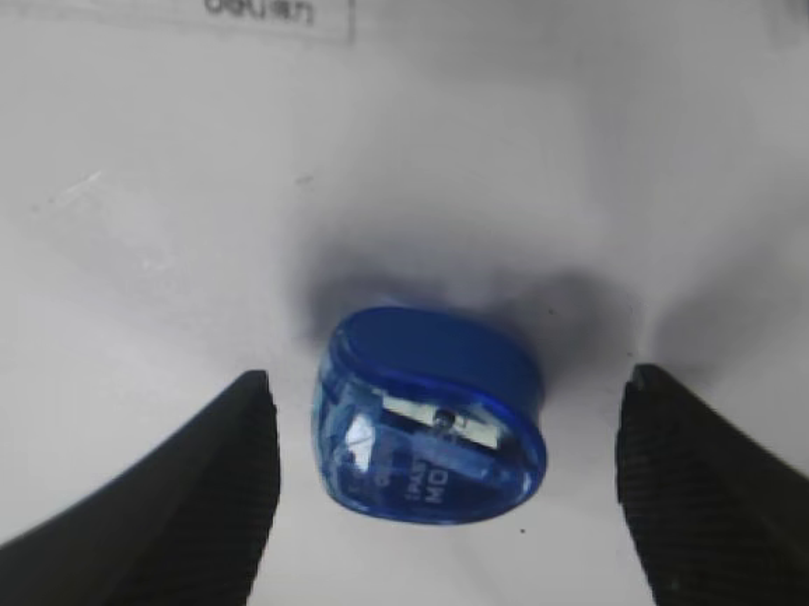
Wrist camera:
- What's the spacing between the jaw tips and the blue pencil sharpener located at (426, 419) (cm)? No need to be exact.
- 1 cm.
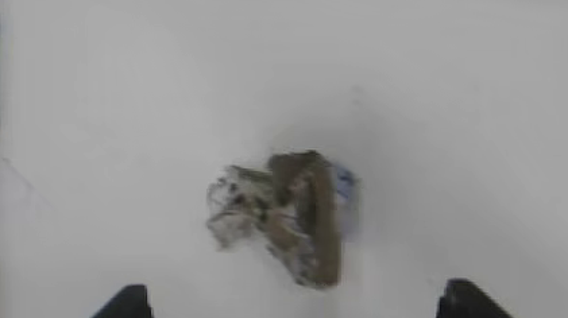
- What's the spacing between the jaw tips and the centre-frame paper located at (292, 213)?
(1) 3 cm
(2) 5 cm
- 2
